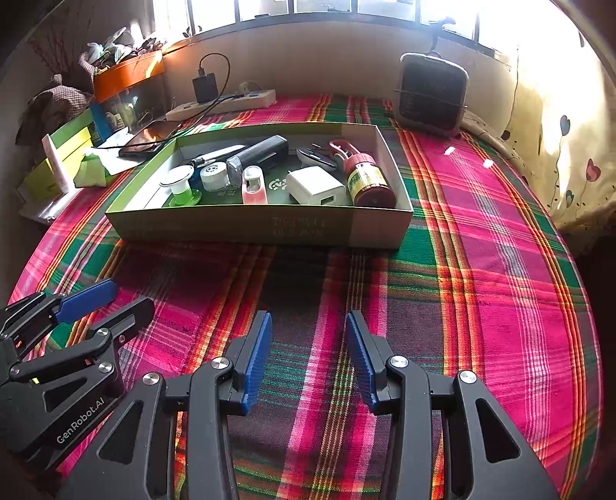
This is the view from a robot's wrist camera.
Compared with the spot at (x=446, y=327), is the shallow green cardboard box at (x=261, y=227) farther from the camera?
Answer: yes
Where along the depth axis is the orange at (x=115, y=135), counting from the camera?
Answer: I don't see any orange in this image.
Locate a white charger block and estimate the distance from the camera (cm).
Answer: (x=316, y=189), 16.8 cm
What's the depth of the red-capped brown jar in this frame?
Answer: Looks like 15.8 cm.
Are the camera and the spot at (x=119, y=265) more than 7 cm apart?
Answer: yes
Give me the depth of the spot at (x=328, y=417).
Answer: 9.6 cm, roughly.
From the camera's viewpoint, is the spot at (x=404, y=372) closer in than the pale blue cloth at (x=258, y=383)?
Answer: I don't see any pale blue cloth in this image.
The pink-and-green plaid cloth at (x=481, y=289) — depth?
Answer: It's about 13.4 cm away.
